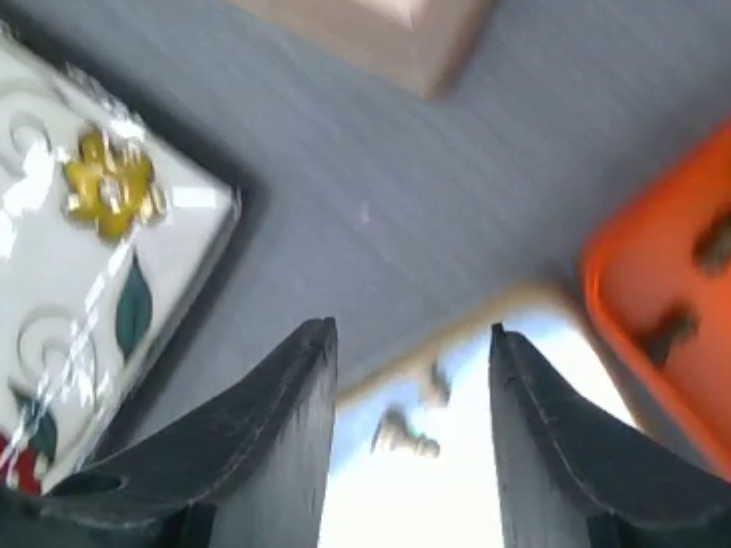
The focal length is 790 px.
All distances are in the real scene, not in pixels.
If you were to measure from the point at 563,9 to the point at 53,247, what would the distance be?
0.24 meters

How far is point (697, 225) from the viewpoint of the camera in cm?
29.8

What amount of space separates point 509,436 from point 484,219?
0.706 ft

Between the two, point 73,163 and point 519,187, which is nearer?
point 519,187

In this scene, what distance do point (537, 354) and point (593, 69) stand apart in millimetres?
210

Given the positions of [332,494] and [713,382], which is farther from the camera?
[332,494]

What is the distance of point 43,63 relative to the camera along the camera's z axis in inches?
12.86

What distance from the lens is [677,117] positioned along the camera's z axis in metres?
0.30

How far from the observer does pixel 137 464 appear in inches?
3.28

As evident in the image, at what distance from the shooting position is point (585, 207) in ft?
1.01

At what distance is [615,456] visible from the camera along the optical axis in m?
0.08

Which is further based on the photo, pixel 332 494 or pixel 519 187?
pixel 332 494

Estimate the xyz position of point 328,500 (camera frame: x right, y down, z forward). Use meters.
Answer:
(-0.015, 0.097, 0.344)

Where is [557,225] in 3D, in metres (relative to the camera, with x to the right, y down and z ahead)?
(0.078, -0.020, 0.313)

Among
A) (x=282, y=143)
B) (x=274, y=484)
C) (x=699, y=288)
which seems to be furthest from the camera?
(x=282, y=143)

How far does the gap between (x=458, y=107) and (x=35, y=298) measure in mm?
200

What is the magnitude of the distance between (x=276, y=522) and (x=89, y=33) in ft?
1.00

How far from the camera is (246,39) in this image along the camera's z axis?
33.0 cm

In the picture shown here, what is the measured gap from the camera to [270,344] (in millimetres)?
345

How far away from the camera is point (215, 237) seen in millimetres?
321

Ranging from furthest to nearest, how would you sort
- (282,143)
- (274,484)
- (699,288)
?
(282,143) > (699,288) > (274,484)

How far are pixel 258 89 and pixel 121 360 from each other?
12.7 centimetres

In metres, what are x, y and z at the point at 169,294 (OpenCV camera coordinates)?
(-0.080, 0.008, 0.330)
